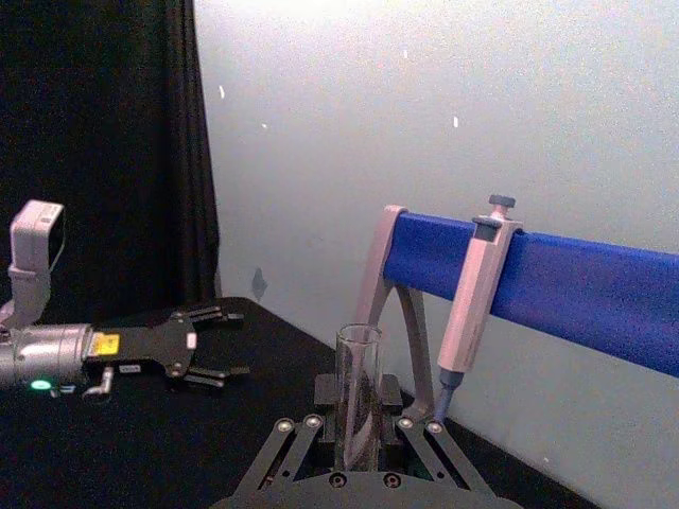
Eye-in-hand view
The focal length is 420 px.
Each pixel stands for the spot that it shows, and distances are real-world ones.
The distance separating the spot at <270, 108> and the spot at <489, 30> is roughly 0.445 m.
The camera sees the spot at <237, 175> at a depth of 0.910 m.
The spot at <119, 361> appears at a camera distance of 0.385 m.
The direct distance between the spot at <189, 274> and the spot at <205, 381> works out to 0.680 m.
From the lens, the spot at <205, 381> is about 0.388 m away.
